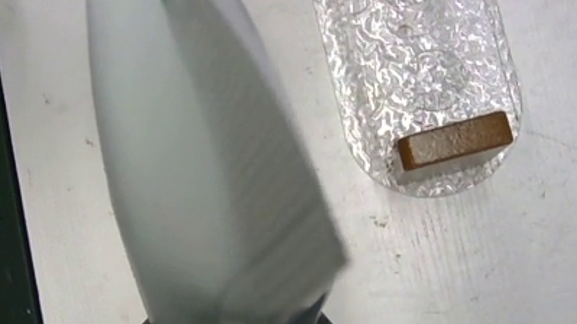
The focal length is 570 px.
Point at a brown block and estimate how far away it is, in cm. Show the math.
Location: (450, 148)
Endpoints: (400, 162), (510, 131)
Apparent size = √((510 − 400)² + (162 − 131)²) = 114 px
Real size ≈ 5.9 cm
Depth = focal length × real size / apparent size = 570 × 5.9 / 114 = 29.5 cm
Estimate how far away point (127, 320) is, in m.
0.428
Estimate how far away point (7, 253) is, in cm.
45.1
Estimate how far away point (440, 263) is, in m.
0.383
